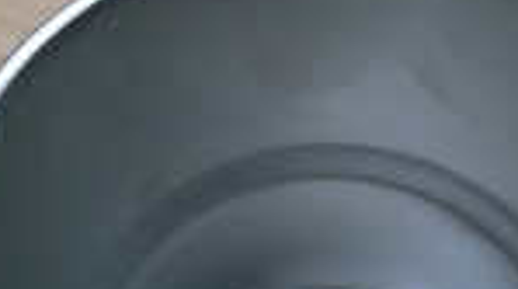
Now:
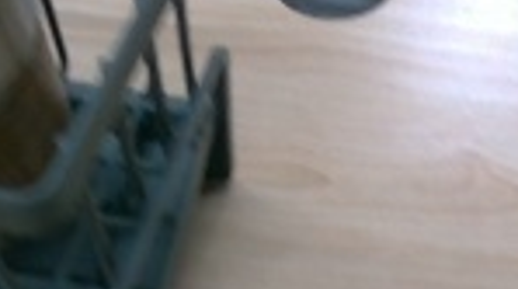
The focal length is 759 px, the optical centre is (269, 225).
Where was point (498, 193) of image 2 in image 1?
out of view
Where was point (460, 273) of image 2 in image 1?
out of view
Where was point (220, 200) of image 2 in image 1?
out of view
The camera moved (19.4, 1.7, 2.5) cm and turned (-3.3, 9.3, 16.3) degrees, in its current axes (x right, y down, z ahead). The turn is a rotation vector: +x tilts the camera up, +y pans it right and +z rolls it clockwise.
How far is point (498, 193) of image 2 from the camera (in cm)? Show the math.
Match in image 1: out of view, so can't triangulate
Depth ≈ 24.7 cm
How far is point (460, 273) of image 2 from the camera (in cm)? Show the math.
Match in image 1: out of view, so can't triangulate
Depth ≈ 22.9 cm
